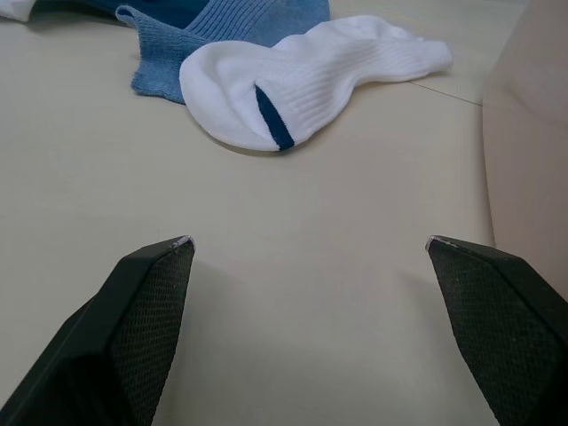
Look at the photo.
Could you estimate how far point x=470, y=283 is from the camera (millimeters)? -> Estimated at 80 mm.
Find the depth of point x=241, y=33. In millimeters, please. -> 225 mm.
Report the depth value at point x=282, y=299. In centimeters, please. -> Its depth is about 11.2 cm.
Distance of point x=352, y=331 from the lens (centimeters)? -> Roughly 10.7 cm from the viewpoint.
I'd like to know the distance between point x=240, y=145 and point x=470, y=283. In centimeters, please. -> roughly 11.2 cm
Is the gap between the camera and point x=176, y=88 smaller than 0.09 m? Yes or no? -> No
